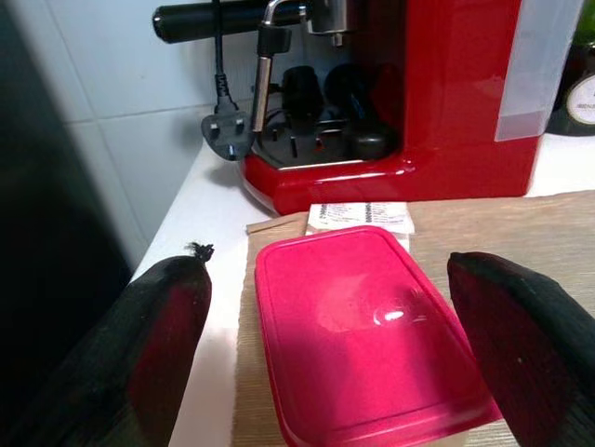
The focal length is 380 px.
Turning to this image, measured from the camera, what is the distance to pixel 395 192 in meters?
0.29

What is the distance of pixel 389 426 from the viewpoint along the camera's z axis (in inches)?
3.84

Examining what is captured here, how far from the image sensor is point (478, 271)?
0.285ft

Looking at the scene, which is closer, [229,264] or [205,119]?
[229,264]

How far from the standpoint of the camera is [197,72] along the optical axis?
1.476 feet

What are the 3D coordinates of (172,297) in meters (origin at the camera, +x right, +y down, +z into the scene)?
(-0.026, 0.014, 0.076)

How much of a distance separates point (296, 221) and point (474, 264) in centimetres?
20.9

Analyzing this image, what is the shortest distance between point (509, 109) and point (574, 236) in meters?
0.10

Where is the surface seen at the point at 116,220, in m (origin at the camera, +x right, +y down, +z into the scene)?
(-0.258, -0.008, 0.531)

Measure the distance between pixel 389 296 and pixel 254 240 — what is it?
16.6 cm

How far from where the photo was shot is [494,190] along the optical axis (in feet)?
0.97

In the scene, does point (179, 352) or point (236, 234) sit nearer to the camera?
point (179, 352)

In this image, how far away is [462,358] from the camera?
0.368 feet

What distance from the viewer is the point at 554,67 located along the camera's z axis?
251 millimetres

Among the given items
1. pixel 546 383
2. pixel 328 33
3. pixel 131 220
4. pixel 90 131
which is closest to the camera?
pixel 546 383

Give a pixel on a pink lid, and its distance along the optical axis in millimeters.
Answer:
(358,325), 126 millimeters

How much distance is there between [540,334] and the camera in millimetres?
64

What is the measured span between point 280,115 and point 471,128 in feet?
0.71
